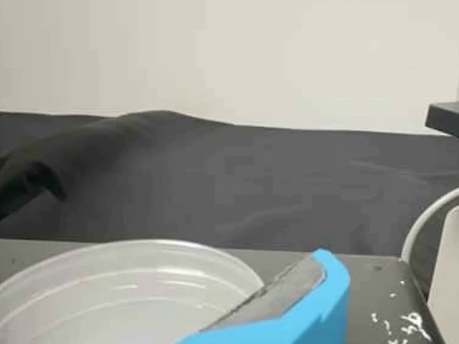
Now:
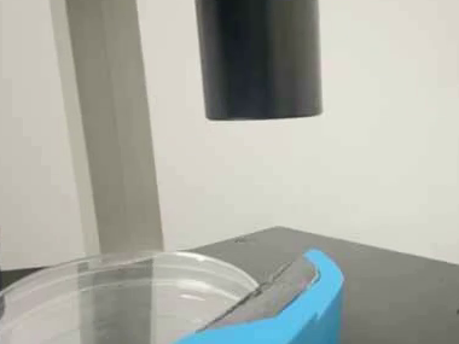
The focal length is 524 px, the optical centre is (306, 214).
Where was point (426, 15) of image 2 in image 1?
out of view
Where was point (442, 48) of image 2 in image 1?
out of view
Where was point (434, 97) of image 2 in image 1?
out of view
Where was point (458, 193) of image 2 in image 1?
out of view
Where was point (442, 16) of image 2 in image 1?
out of view
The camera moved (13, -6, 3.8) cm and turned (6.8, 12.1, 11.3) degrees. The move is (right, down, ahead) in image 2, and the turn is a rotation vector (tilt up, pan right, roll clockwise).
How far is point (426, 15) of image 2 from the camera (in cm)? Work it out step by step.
In image 1: out of view, so can't triangulate
Depth by eye ≈ 46.2 cm
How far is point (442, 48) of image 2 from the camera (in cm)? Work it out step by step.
In image 1: out of view, so can't triangulate
Depth by eye ≈ 46.1 cm
